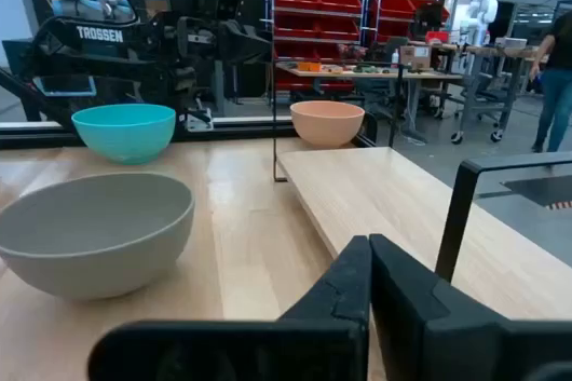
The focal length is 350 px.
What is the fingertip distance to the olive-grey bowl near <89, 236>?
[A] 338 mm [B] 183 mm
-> A
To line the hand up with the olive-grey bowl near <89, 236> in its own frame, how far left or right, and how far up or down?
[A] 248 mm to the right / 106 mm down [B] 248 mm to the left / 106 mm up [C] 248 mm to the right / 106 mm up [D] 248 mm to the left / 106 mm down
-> D
